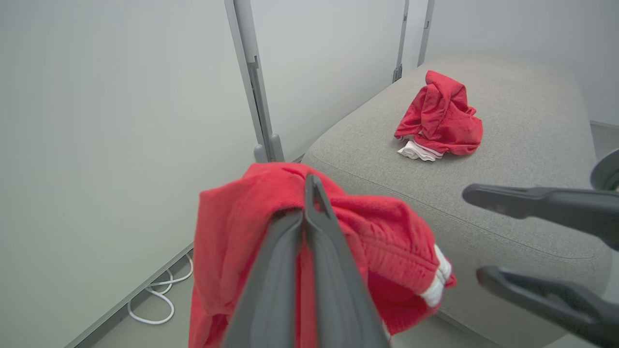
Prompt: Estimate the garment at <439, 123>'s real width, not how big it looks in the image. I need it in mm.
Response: ~140 millimeters.

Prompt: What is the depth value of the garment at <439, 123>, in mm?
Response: ~410 millimeters.

